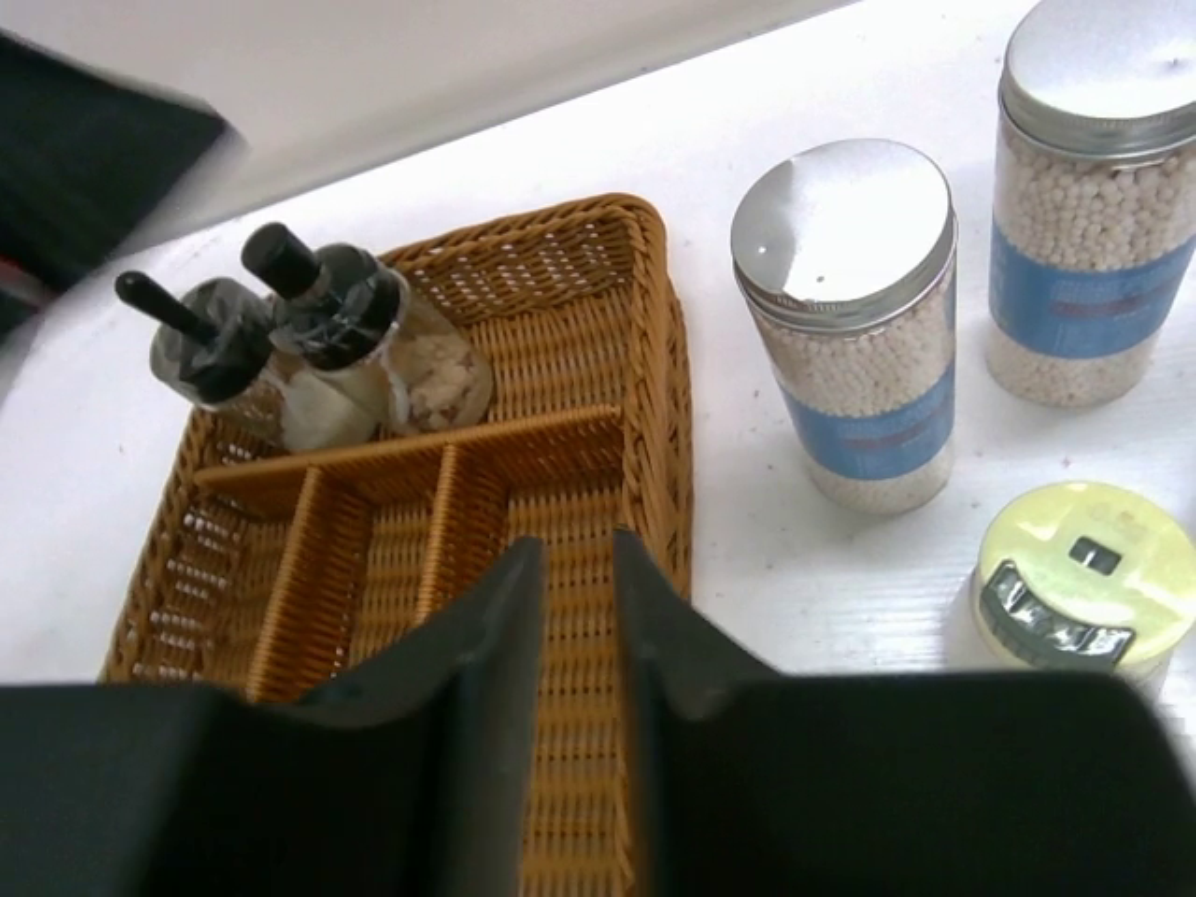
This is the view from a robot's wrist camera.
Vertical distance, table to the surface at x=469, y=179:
0.000 m
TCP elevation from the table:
0.178 m
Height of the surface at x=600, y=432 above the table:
0.046 m
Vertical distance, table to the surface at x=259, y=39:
0.104 m
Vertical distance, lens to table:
0.305 m
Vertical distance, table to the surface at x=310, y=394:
0.061 m
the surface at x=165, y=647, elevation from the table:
0.041 m
